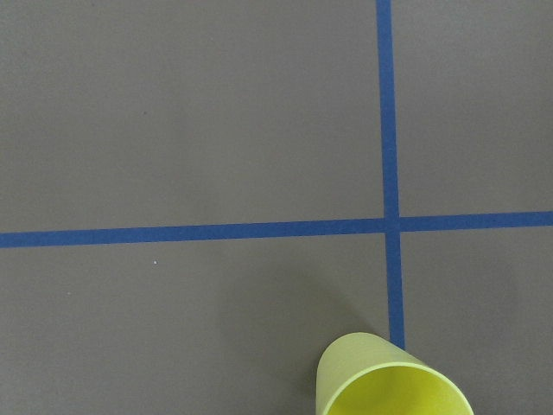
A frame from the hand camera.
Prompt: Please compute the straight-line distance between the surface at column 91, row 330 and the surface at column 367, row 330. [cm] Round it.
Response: about 19 centimeters

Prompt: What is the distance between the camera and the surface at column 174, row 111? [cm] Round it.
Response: about 27 centimeters

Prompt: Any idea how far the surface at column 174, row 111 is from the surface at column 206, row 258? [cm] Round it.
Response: about 10 centimeters

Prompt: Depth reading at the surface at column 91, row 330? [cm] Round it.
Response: about 27 centimeters

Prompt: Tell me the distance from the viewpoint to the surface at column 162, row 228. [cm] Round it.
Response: about 27 centimeters

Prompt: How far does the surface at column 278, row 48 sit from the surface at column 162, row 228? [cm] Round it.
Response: about 15 centimeters

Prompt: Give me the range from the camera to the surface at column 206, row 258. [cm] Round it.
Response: about 27 centimeters

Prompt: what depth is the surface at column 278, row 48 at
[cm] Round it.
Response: about 27 centimeters

